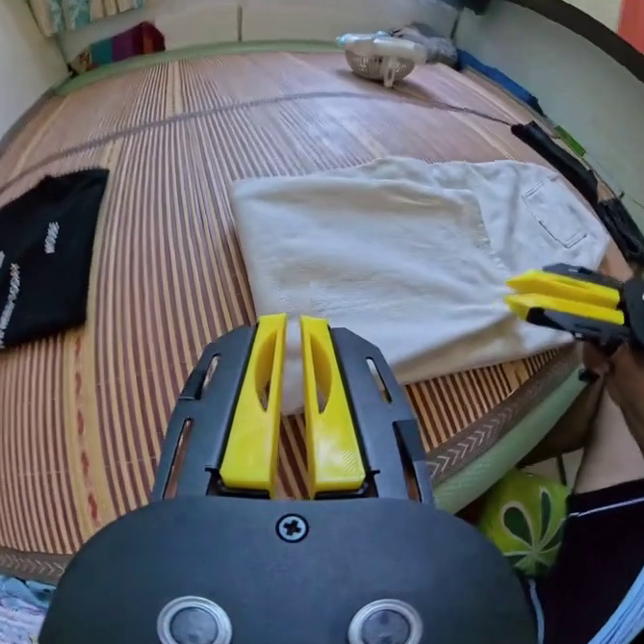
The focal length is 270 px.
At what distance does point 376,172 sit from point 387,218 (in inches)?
5.17

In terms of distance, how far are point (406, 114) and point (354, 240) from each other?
0.749m

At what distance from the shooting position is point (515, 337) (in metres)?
0.377

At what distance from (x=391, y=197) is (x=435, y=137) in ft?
1.736

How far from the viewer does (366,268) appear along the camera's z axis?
34.1 cm

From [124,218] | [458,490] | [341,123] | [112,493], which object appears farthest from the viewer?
[341,123]

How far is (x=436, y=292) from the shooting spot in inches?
14.01

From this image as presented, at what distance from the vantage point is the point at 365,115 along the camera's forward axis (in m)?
0.663

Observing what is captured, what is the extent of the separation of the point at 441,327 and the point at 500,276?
174 mm

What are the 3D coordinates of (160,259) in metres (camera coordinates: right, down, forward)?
(-0.247, -0.097, 0.360)

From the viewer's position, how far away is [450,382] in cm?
35.6

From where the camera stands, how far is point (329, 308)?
0.996 feet

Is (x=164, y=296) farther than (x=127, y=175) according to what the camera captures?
No

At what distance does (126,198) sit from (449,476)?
2.374 ft

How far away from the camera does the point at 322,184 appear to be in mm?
362

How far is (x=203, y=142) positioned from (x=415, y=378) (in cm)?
66.1

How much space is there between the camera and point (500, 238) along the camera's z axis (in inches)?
18.88

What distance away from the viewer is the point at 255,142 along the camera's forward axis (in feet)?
1.722

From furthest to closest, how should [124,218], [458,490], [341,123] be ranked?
1. [341,123]
2. [124,218]
3. [458,490]

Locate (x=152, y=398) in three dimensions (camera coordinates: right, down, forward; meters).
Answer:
(-0.201, 0.093, 0.275)

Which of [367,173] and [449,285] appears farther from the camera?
[367,173]

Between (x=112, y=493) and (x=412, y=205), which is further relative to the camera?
(x=412, y=205)

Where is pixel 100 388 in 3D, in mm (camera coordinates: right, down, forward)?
(-279, 88, 263)
